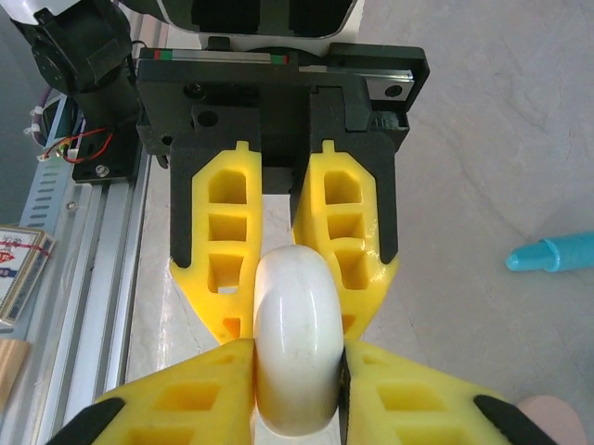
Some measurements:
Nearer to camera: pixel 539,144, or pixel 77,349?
pixel 77,349
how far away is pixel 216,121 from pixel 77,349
approximately 12.0 inches
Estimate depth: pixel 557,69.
approximately 18.8 inches
